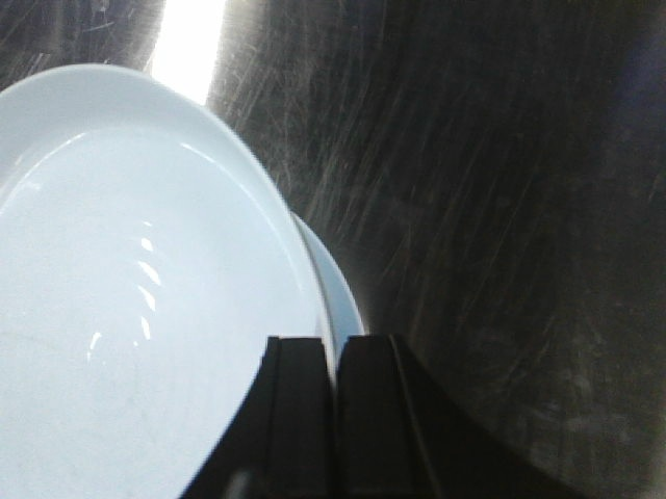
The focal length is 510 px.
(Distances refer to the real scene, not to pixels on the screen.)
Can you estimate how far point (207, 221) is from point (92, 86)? Around 2.0 in.
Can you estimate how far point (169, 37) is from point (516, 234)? Around 7.7 in.
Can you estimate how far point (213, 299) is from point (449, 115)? Around 5.4 in.
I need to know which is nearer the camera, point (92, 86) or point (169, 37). Point (92, 86).
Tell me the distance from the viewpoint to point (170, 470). Around 5.9 in.
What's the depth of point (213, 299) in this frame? Around 5.8 in.
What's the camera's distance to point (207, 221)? Around 5.9 in.
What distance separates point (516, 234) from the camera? Around 8.5 in.
